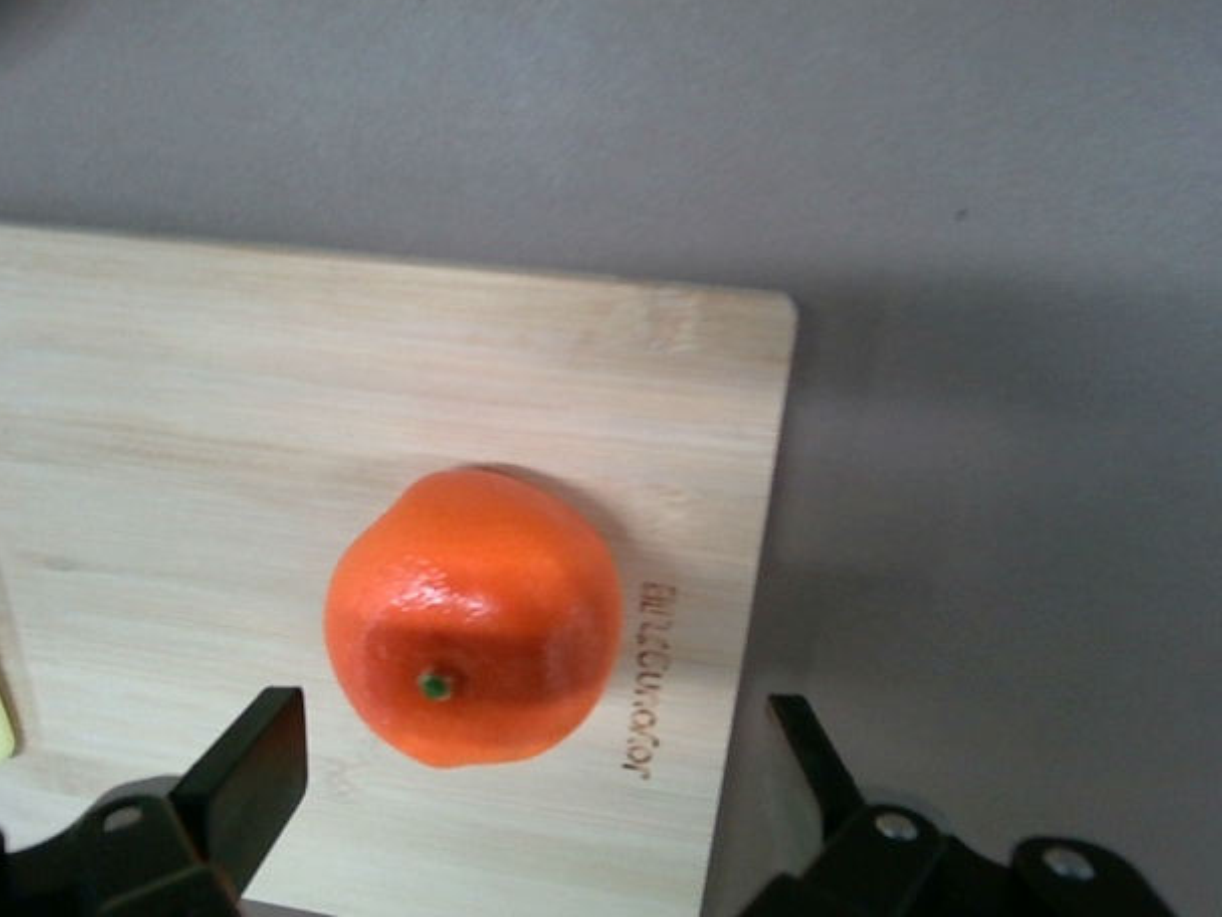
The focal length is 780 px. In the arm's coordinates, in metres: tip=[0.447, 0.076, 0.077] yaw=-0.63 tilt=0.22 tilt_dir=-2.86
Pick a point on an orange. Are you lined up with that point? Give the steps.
Orange: at (473, 610)
Spot straight below the gripper: (552, 687)
Error right in the image: about -0.018 m
Error up in the image: about 0.021 m
Image right, in the arm's axes = (cos(yaw), sin(yaw)) = (cos(-0.63), sin(-0.63)) = (0.808, -0.589)
Image up, in the arm's axes = (-sin(yaw), cos(yaw)) = (0.589, 0.808)
Move = error right * image right + error up * image up = -0.018 * (0.808, -0.589) + 0.021 * (0.589, 0.808) = (-0.002, 0.028) m
Goal = tip + move = (0.447, 0.076) + (-0.002, 0.028) = (0.445, 0.104) m
Distance to move = sqrt((-0.002)^2 + 0.028^2) = 0.028 m
Lined up (within 0.02 m)? 0.028 >= 0.02, so no
